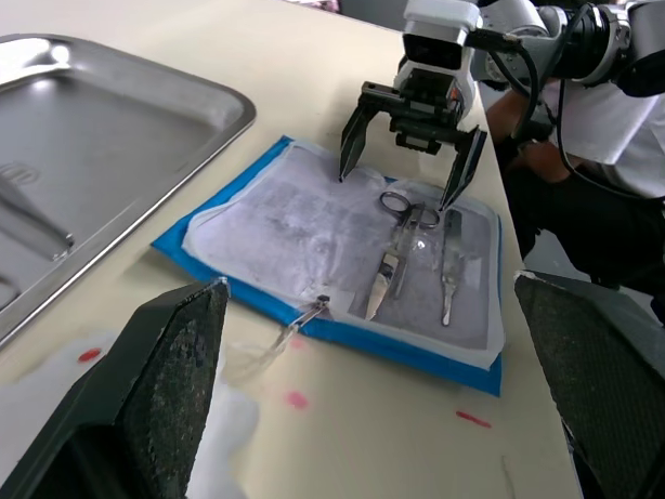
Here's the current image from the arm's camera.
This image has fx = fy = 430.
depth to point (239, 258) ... 24 cm.
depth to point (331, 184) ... 32 cm.
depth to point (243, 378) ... 19 cm.
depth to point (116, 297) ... 20 cm.
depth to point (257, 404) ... 18 cm.
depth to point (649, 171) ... 89 cm.
